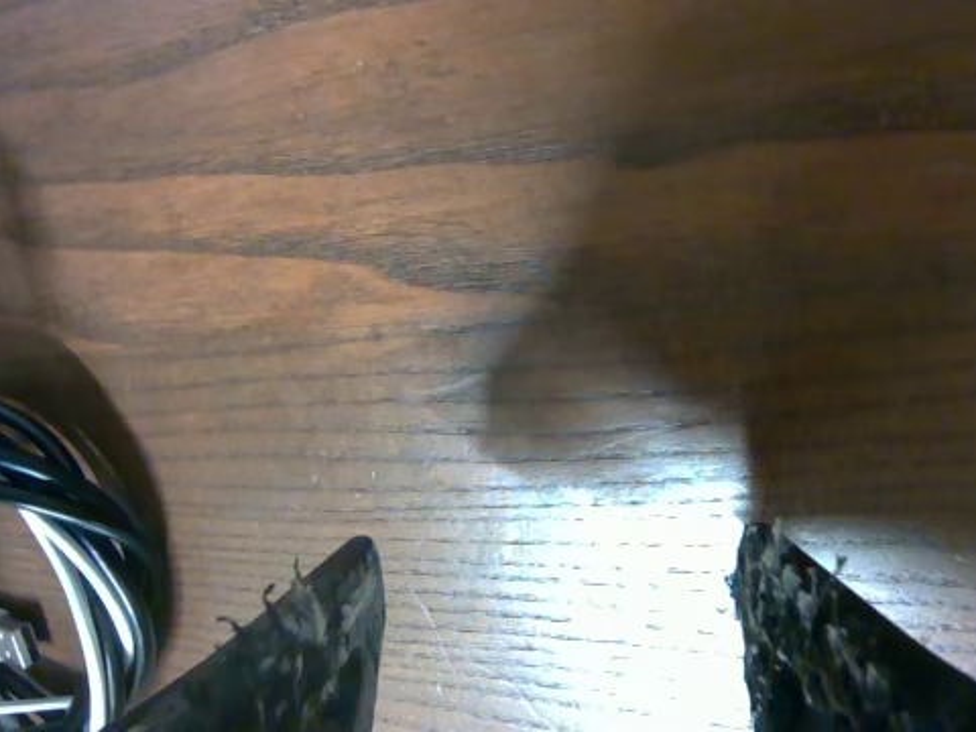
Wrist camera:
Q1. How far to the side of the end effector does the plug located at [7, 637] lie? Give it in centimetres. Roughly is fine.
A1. left by 15

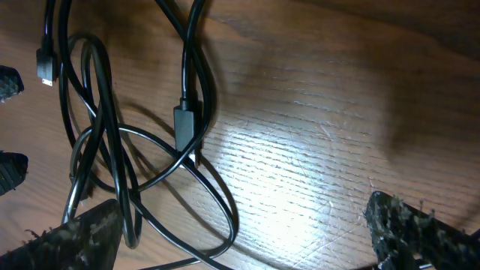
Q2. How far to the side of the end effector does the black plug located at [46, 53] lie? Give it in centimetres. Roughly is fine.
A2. left by 13

